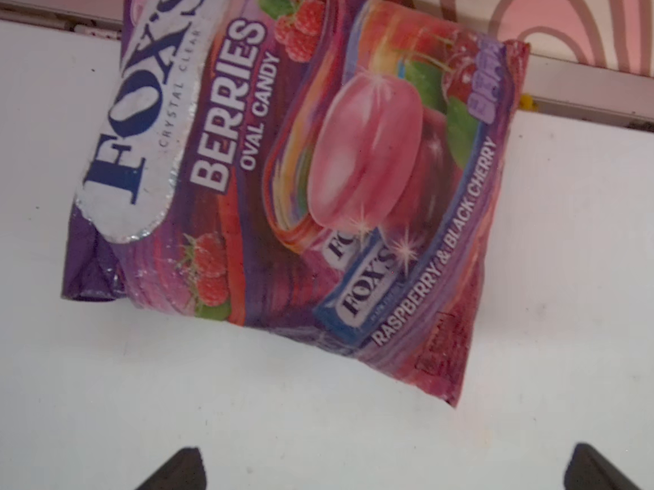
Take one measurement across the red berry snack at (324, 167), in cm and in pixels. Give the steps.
True size: about 13.1 cm
Edge pixels: (109, 108), (492, 214)
Size in the image = sqrt((492 - 109)^2 + (214 - 108)^2) = 397 px
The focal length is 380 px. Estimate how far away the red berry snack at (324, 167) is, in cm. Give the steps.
Distance from the camera = focal length * true size / size in the image = 380 * 13.1 / 397 = 12.5 cm
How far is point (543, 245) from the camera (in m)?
0.157
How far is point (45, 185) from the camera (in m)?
0.143
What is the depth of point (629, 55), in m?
0.180
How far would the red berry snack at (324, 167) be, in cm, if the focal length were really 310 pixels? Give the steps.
Distance from the camera = focal length * true size / size in the image = 310 * 13.1 / 397 = 10.2 cm
